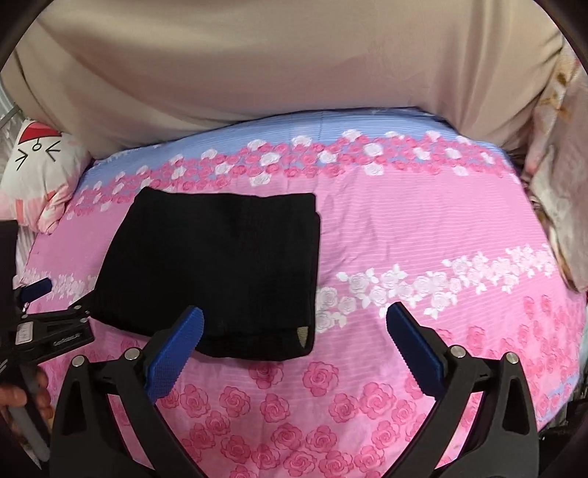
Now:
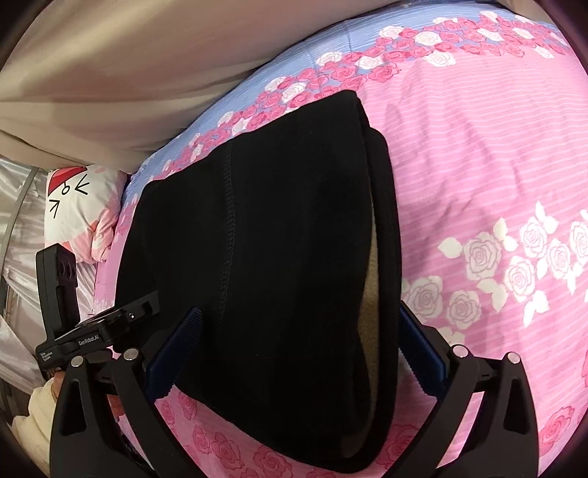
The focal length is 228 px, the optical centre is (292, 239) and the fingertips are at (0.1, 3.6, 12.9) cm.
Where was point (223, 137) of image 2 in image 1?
[206, 171]
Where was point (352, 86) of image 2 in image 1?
[310, 173]
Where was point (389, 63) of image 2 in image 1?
[339, 163]
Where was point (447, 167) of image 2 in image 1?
[349, 239]
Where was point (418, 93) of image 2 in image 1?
[348, 193]
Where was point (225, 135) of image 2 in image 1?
[208, 170]
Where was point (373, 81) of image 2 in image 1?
[324, 175]
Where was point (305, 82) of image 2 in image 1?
[280, 154]
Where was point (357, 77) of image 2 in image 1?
[315, 166]
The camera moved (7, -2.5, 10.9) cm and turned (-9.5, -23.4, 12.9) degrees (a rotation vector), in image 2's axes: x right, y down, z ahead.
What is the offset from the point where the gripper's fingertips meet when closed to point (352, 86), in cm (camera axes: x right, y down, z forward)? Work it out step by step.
Same point in image 1: (310, 173)
Lens distortion: too large to triangulate
Depth by eye ≈ 18.2 cm
Right of the camera ≈ 6.0 cm
Down from the camera ≈ -15.1 cm
Offset = (right, down, depth) − fingertips = (6.0, -15.1, 18.2) − (0.1, 3.6, 12.9) = (5.9, -18.7, 5.3) cm
Between the fingers? no
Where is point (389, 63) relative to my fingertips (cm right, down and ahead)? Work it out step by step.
Same point in image 1: (339, 163)
Lens distortion: too large to triangulate
Depth by eye ≈ 16.6 cm
Right of the camera ≈ 10.0 cm
Down from the camera ≈ -18.2 cm
Offset = (right, down, depth) − fingertips = (10.0, -18.2, 16.6) − (0.1, 3.6, 12.9) = (9.9, -21.8, 3.7) cm
Between the fingers? no
